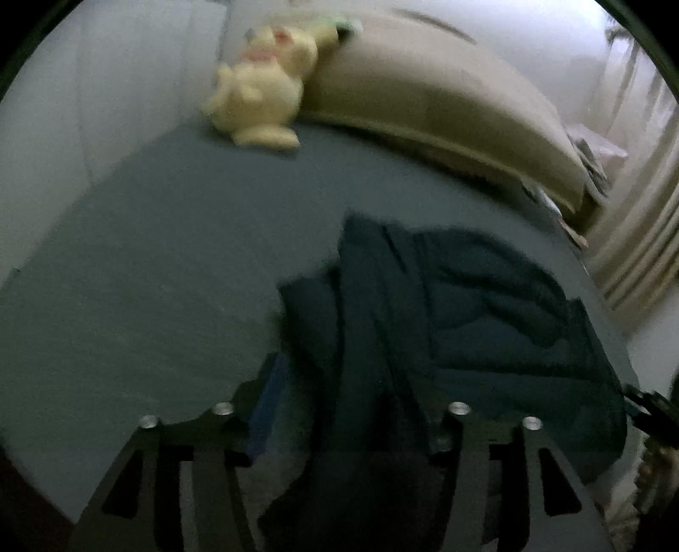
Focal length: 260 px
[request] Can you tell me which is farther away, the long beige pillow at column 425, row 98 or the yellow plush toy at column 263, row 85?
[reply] long beige pillow
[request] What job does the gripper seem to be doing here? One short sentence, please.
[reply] It seems to be handling a dark garment on a bed, perhaps to fold or pick it up.
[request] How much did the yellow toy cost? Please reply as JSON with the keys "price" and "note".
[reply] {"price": null, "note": "The photo can't show what the toy cost."}
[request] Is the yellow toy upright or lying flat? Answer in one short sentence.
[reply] The yellow toy is sitting upright.
